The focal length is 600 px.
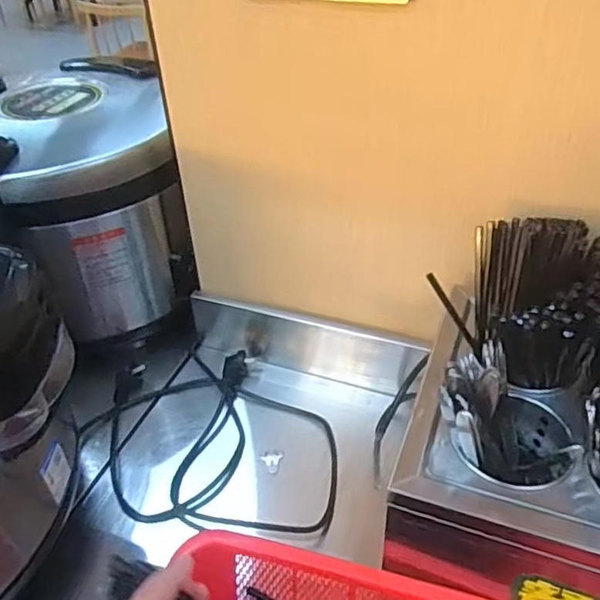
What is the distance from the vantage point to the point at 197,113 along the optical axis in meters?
0.705

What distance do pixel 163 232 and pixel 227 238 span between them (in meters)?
0.119

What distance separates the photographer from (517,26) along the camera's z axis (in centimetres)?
53.5

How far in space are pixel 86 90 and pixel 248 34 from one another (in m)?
0.360

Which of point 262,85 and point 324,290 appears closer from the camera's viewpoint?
point 262,85

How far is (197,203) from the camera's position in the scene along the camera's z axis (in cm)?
79.8

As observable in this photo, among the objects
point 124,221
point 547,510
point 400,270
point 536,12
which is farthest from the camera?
point 124,221

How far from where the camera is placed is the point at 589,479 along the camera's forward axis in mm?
483

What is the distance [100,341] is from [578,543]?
71.1 centimetres

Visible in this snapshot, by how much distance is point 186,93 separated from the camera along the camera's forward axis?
695 mm

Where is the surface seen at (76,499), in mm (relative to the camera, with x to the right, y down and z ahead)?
(-277, 247, 742)

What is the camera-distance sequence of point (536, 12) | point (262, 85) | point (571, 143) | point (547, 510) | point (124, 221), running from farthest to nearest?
1. point (124, 221)
2. point (262, 85)
3. point (571, 143)
4. point (536, 12)
5. point (547, 510)

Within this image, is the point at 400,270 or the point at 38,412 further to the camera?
the point at 400,270

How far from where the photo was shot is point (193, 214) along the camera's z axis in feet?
2.666

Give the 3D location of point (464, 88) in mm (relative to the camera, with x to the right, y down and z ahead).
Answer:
(161, -207, 586)

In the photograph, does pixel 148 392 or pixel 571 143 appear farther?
pixel 148 392

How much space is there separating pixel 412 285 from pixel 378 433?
196mm

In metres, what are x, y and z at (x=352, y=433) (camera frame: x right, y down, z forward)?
(0.068, 0.176, 0.787)

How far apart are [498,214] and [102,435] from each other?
1.903 ft

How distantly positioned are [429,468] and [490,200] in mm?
302

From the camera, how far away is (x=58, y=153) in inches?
52.76

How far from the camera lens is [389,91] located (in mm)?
607

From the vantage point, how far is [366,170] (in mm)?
672
